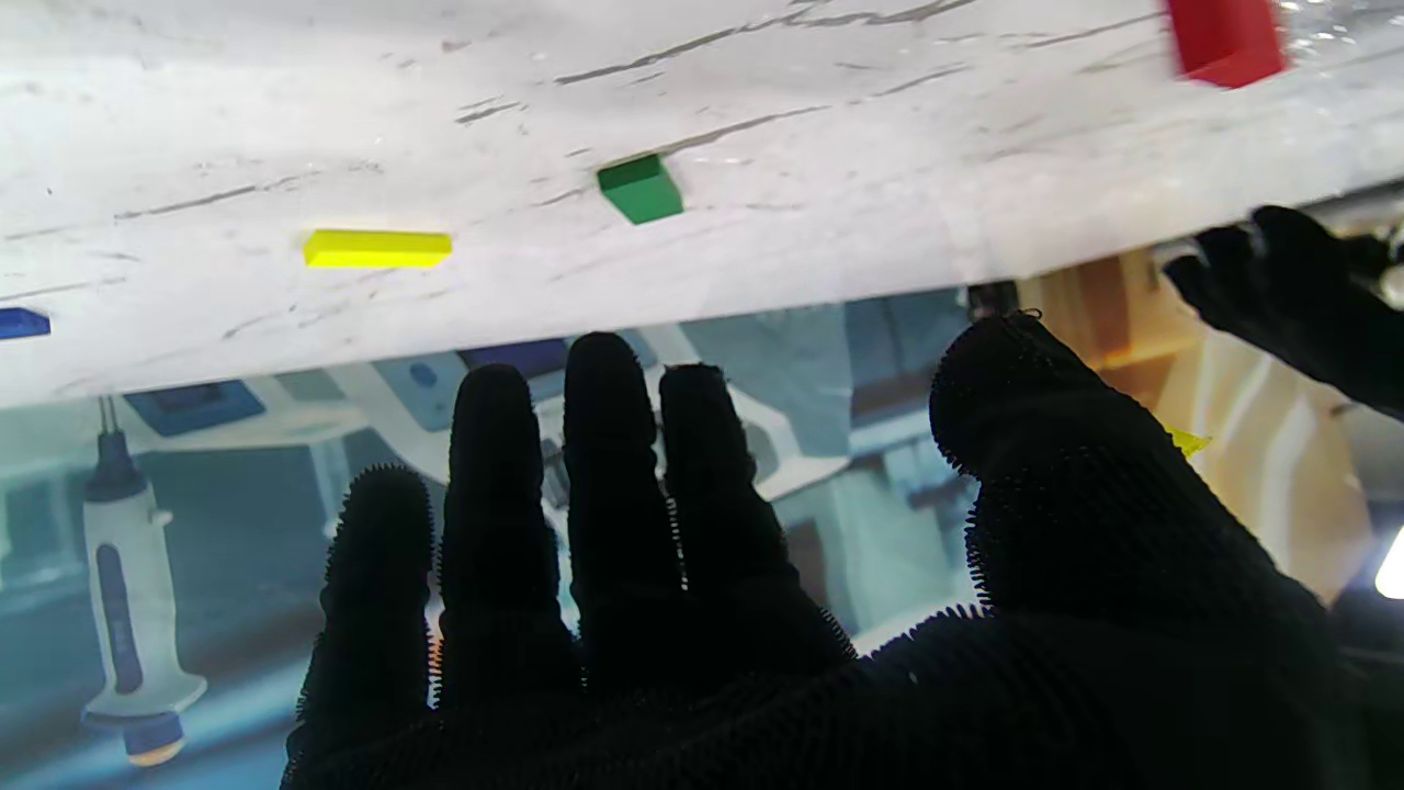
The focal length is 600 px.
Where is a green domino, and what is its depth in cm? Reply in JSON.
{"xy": [636, 184], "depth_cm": 18.3}
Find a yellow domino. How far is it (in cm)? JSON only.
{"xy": [338, 248], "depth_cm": 19.2}
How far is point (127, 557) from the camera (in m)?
0.499
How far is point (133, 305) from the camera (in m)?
0.226
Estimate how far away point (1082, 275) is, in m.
1.226
